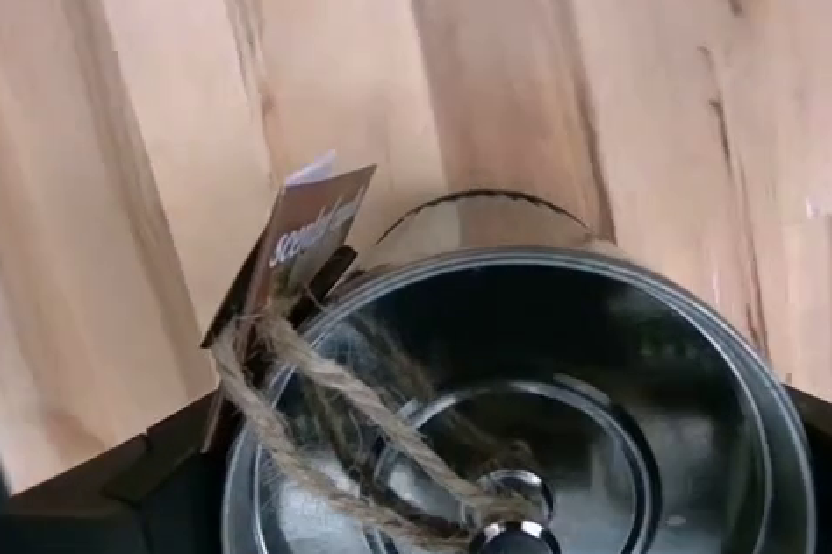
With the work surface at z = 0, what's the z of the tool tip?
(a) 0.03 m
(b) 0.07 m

b

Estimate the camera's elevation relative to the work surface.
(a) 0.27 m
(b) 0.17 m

b

